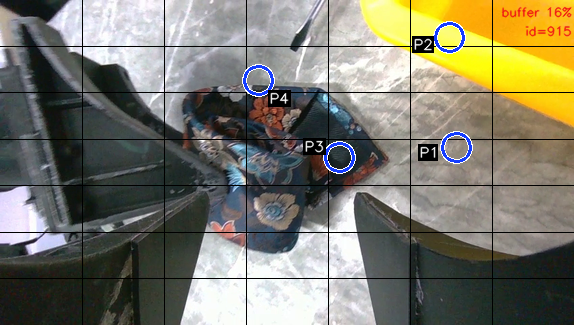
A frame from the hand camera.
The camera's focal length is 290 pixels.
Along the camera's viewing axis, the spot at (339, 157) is 18 cm out.
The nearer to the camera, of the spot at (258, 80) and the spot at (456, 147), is the spot at (456, 147).
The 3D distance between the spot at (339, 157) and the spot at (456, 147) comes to 6 cm.
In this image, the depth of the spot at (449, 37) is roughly 9 cm.
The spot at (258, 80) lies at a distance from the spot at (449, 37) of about 15 cm.
